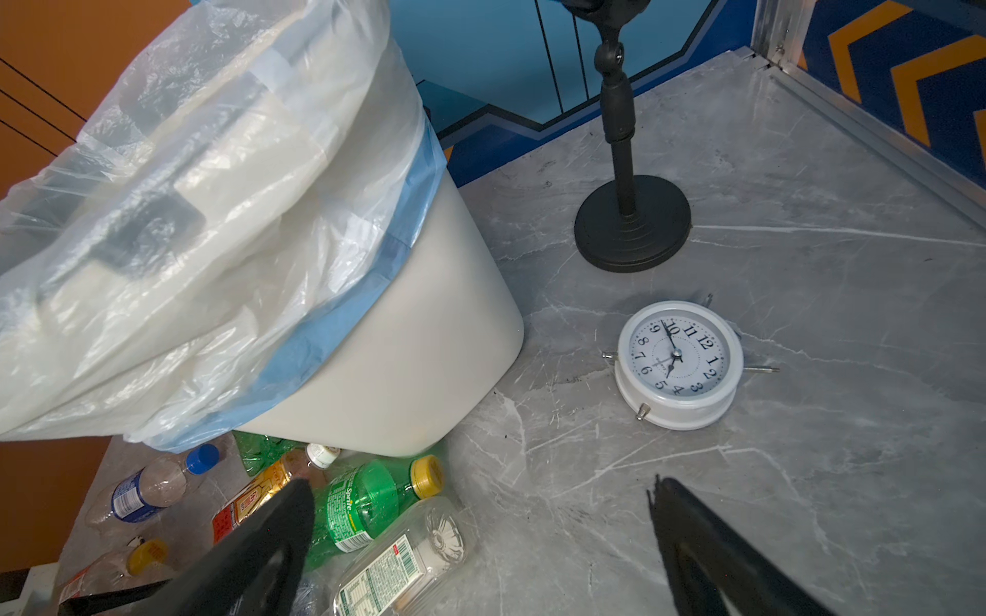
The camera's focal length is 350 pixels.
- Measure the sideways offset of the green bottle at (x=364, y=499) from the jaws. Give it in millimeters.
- Left 96 mm
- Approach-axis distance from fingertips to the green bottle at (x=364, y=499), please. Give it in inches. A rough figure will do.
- 5 in
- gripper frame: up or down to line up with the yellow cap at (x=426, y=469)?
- Down
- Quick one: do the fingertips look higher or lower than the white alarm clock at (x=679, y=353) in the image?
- Lower
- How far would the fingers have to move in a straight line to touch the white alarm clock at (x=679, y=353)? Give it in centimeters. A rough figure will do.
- 22 cm
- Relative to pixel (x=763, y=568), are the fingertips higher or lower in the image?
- Higher
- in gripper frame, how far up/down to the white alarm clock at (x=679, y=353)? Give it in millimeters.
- Down 62 mm
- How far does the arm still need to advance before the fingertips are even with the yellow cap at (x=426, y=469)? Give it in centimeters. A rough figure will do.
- 14 cm
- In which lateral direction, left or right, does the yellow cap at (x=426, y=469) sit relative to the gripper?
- Left
